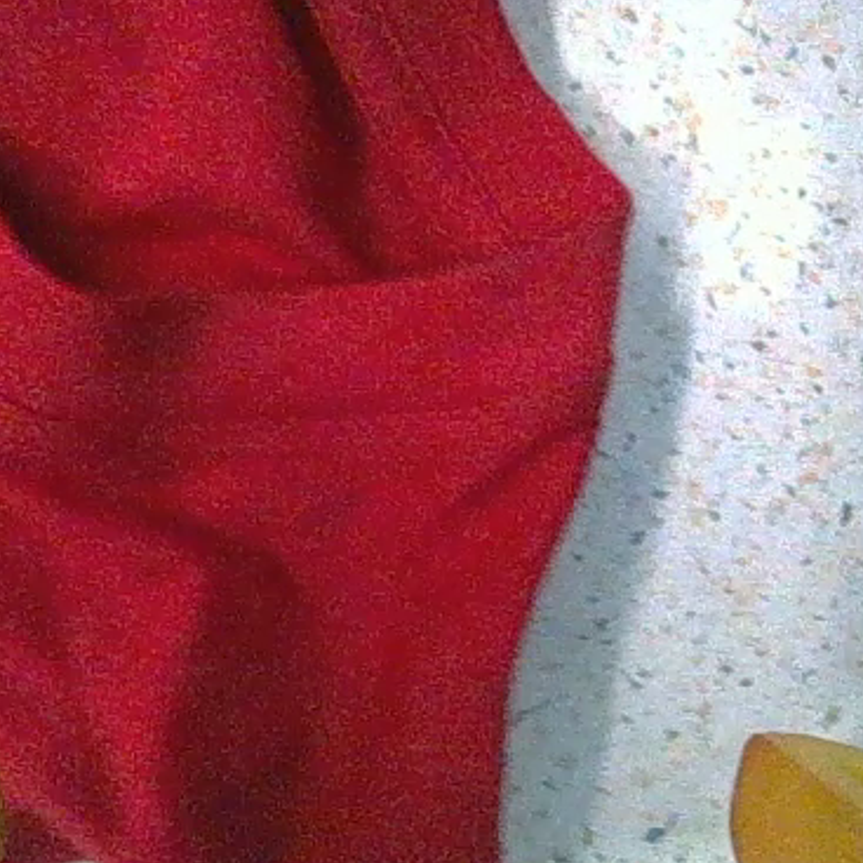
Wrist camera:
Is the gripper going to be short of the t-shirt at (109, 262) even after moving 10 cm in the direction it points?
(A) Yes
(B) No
B
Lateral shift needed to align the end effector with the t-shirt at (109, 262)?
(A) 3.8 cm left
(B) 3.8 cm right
A
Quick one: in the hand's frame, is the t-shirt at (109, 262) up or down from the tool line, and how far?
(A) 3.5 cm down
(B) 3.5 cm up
B
